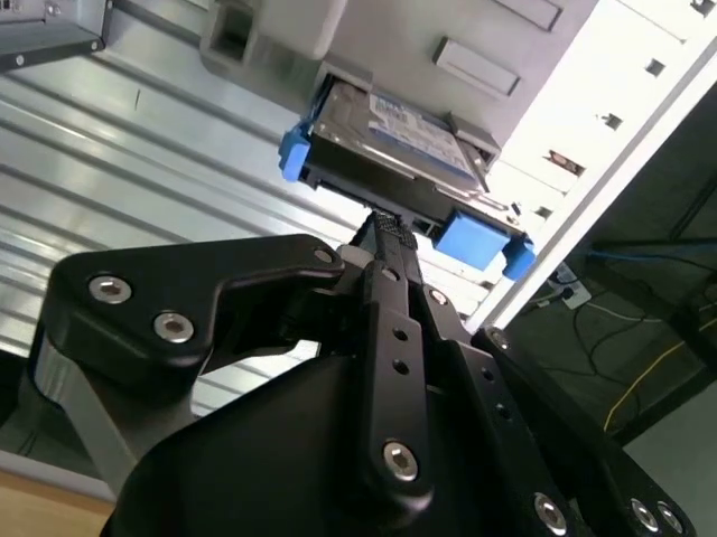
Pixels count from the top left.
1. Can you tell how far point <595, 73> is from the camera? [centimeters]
29.9 centimetres
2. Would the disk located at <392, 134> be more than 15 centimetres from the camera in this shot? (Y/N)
Y
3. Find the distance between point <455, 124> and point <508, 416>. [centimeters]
24.0 centimetres
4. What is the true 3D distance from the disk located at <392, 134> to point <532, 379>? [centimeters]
14.5 centimetres
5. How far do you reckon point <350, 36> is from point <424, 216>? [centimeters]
16.1 centimetres
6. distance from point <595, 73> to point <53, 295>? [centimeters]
33.9 centimetres
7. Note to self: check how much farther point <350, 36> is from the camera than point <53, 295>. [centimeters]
21.4 centimetres
